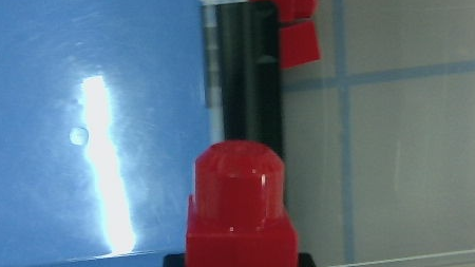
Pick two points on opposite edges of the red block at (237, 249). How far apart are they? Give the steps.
Real span ≈ 3.2 cm
Edges: (186, 249), (297, 249)
Span in pixels = 297 - 186 = 111 px
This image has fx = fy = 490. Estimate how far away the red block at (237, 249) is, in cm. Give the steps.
Depth = focal length · real span / span in pixels = 490 · 3.2 / 111 = 14.1 cm
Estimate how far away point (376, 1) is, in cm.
41.2
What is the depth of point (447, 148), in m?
0.438
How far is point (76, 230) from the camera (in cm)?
43.2
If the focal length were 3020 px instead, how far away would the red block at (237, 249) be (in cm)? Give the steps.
Depth = focal length · real span / span in pixels = 3020 · 3.2 / 111 = 87.1 cm
